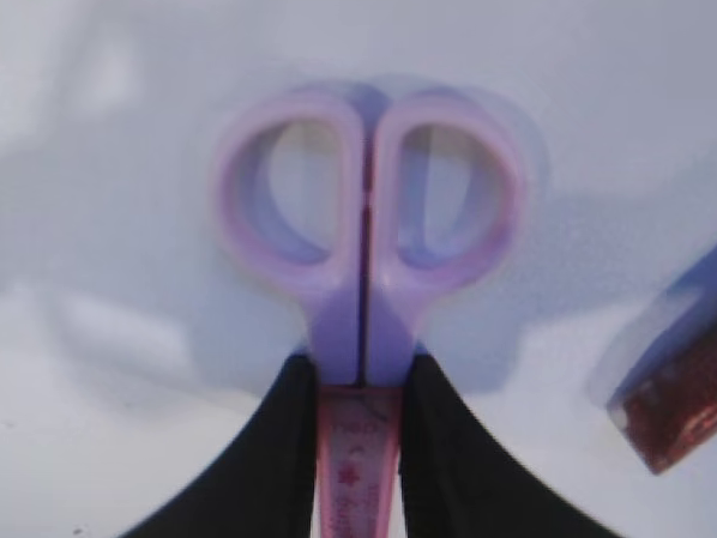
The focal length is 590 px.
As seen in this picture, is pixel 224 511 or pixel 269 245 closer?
pixel 224 511

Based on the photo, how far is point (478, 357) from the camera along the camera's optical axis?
11.5 cm

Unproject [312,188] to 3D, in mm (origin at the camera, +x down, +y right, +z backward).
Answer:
(-13, -8, -97)

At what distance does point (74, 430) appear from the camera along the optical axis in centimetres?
12.7

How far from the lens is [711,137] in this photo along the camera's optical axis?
0.094 metres

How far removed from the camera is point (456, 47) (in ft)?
0.290

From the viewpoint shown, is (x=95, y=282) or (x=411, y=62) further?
(x=95, y=282)

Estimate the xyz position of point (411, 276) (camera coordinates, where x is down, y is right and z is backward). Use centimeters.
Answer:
(0.1, 0.9, -10.0)

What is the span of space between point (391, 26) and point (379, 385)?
0.205 ft

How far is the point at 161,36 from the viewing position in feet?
0.292

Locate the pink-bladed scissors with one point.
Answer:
[365, 213]

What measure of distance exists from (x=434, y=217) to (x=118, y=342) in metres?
0.066

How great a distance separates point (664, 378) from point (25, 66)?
0.399ft

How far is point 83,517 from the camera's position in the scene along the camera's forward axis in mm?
139

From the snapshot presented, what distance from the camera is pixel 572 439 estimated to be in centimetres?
12.3

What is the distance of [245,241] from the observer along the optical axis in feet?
0.329

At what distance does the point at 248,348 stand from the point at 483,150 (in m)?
0.058

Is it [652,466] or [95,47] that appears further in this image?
[652,466]
